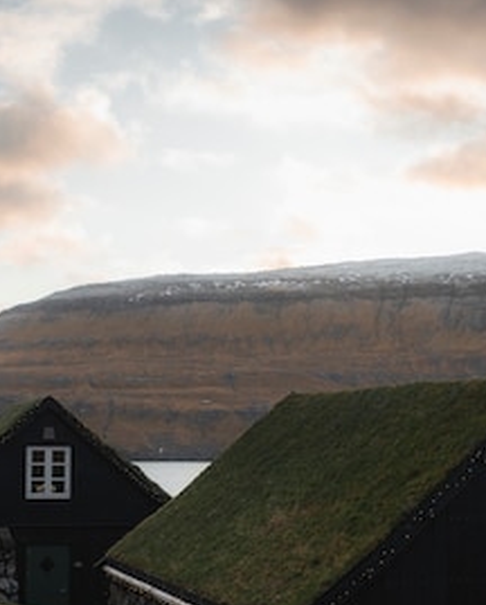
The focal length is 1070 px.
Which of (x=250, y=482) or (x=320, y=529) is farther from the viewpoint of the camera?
(x=250, y=482)

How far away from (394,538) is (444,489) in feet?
4.21

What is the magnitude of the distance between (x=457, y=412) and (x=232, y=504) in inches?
293

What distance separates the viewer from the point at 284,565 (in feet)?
68.8

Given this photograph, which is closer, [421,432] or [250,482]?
[421,432]

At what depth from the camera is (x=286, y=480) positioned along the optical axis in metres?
25.3

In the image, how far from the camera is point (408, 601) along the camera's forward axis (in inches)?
755

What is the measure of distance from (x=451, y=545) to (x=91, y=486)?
20455 millimetres

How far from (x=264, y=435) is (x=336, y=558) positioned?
974 centimetres

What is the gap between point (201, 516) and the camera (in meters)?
27.5

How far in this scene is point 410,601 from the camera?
19.2m

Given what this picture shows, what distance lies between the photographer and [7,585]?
3663 cm

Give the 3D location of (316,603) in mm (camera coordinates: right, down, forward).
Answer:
(1267, 5256, 18526)

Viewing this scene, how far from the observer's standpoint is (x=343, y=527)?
2073 centimetres

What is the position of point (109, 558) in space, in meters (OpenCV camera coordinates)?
(-3.76, 7.23, 29.83)

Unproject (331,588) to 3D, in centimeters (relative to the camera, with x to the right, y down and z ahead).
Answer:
(154, 500, 1858)

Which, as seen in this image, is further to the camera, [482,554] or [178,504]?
[178,504]

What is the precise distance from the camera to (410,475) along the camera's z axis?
20571 mm

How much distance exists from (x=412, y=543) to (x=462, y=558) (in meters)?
1.04

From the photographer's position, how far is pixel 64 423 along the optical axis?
38.0m

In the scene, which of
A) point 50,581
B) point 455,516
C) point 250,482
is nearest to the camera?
point 455,516

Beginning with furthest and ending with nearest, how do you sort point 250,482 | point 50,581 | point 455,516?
point 50,581
point 250,482
point 455,516

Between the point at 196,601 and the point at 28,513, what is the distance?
622 inches
